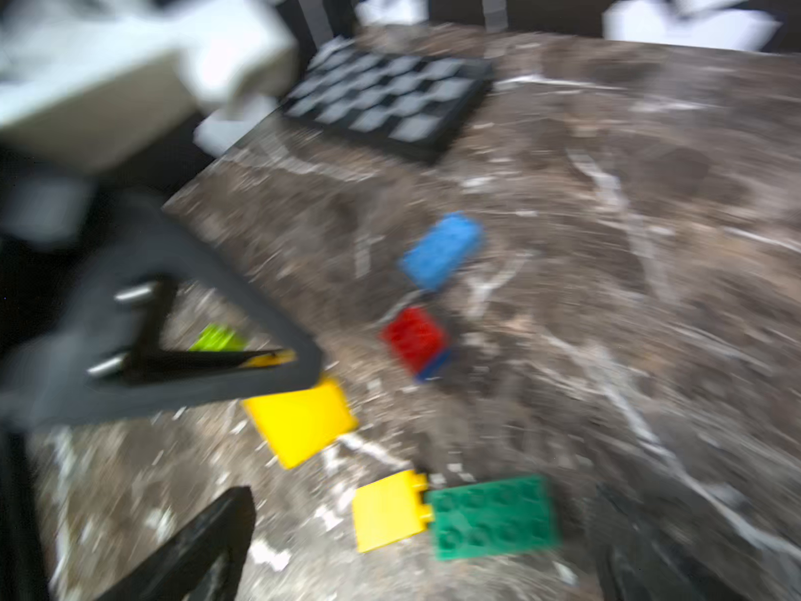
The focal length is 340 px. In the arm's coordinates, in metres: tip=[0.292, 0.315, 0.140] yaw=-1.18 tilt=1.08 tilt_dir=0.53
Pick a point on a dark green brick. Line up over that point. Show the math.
Dark green brick: at (494, 518)
Going straight down, the gripper lands at: (467, 527)
Gap right in the picture ≈ 0.015 m
Gap up in the picture ≈ 0.003 m
Picture right, in the arm's axes = (cos(yaw), sin(yaw)) = (cos(-1.18), sin(-1.18)) = (0.381, -0.925)
Picture up, in the arm's axes = (-sin(yaw), cos(yaw)) = (0.925, 0.381)
Move = gap right · picture right + gap up · picture up = 0.015 · (0.381, -0.925) + 0.003 · (0.925, 0.381) = (0.008, -0.013) m
New position = tip + move = (0.292, 0.315) + (0.008, -0.013) = (0.300, 0.302) m
Length of the move = √(0.008² + (-0.013)²) = 0.015 m
Lined up before moving (within 0.02 m)? 0.015 < 0.02, so yes
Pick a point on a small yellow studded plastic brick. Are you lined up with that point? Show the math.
Small yellow studded plastic brick: at (391, 514)
Going straight down, the gripper lands at: (467, 527)
Gap right in the picture ≈ -0.045 m
Gap up in the picture ≈ 0.007 m
Picture right, in the arm's axes = (cos(yaw), sin(yaw)) = (cos(-1.18), sin(-1.18)) = (0.381, -0.925)
Picture up, in the arm's axes = (-sin(yaw), cos(yaw)) = (0.925, 0.381)
Move = gap right · picture right + gap up · picture up = -0.045 · (0.381, -0.925) + 0.007 · (0.925, 0.381) = (-0.011, 0.044) m
New position = tip + move = (0.292, 0.315) + (-0.011, 0.044) = (0.281, 0.359) m
Length of the move = √((-0.011)² + 0.044²) = 0.045 m
Lined up (within 0.02 m)? 0.045 ≥ 0.02, so no
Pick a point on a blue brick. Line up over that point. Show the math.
Blue brick: at (451, 241)
Going straight down, the gripper lands at: (467, 527)
Gap right in the picture ≈ 0.003 m
Gap up in the picture ≈ 0.189 m
Picture right, in the arm's axes = (cos(yaw), sin(yaw)) = (cos(-1.18), sin(-1.18)) = (0.381, -0.925)
Picture up, in the arm's axes = (-sin(yaw), cos(yaw)) = (0.925, 0.381)
Move = gap right · picture right + gap up · picture up = 0.003 · (0.381, -0.925) + 0.189 · (0.925, 0.381) = (0.176, 0.069) m
New position = tip + move = (0.292, 0.315) + (0.176, 0.069) = (0.468, 0.384) m
Length of the move = √(0.176² + 0.069²) = 0.189 m
Lined up before moving (within 0.02 m)? 0.189 ≥ 0.02, so no
